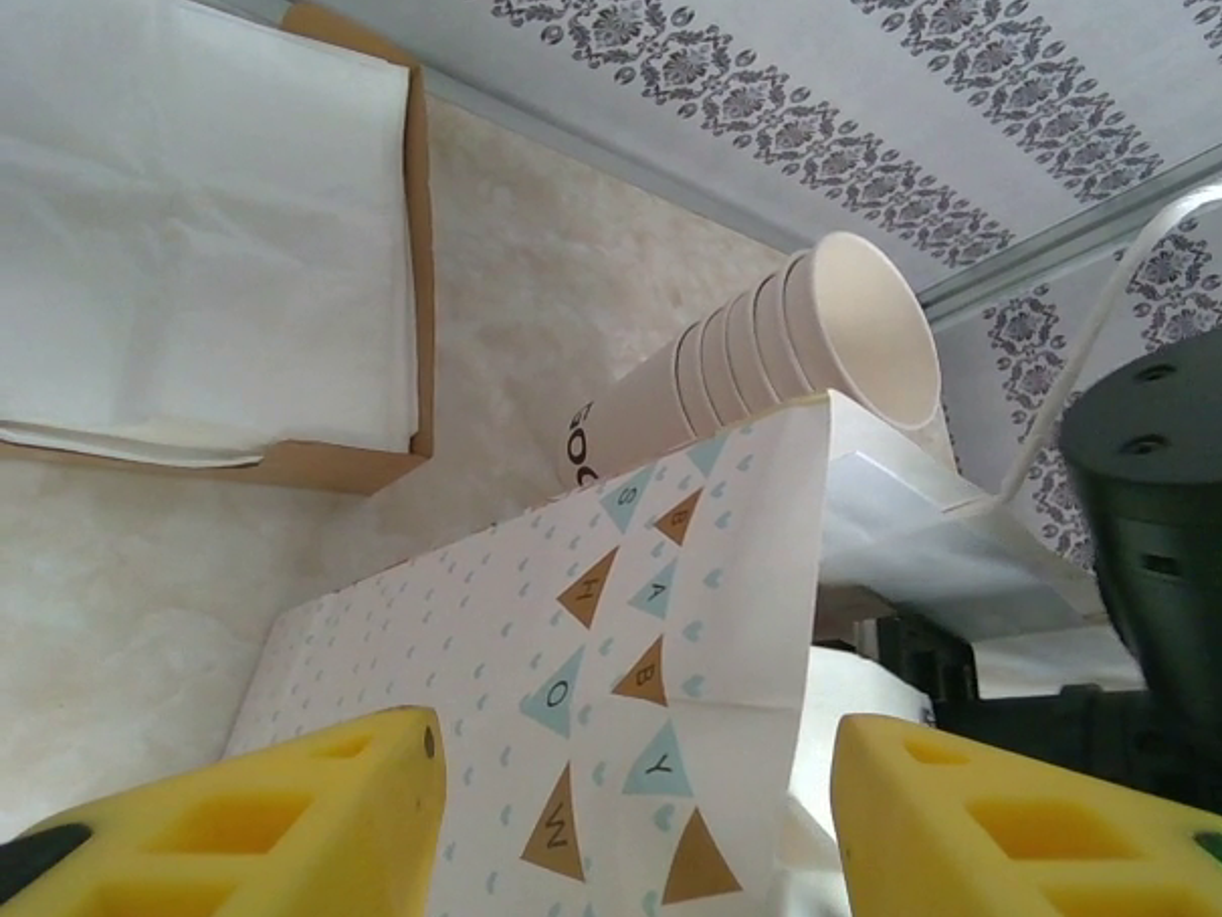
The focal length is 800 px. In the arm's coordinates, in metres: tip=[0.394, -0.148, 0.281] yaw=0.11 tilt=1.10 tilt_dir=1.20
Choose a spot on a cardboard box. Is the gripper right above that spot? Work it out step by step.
Cardboard box: at (293, 463)
Spot straight below the gripper: (120, 808)
Offset right in the image ≈ 0.022 m
Offset up in the image ≈ 0.125 m
Image right, in the arm's axes = (cos(yaw), sin(yaw)) = (cos(0.11), sin(0.11)) = (0.994, 0.110)
Image up, in the arm's axes = (-sin(yaw), cos(yaw)) = (-0.110, 0.994)
Move = offset right · image right + offset up · image up = 0.022 · (0.994, 0.110) + 0.125 · (-0.110, 0.994) = (0.008, 0.127) m
New position = tip + move = (0.394, -0.148) + (0.008, 0.127) = (0.402, -0.021) m
Distance to move = √(0.008² + 0.127²) = 0.127 m
Lined up (within 0.02 m)? 0.127 ≥ 0.02, so no
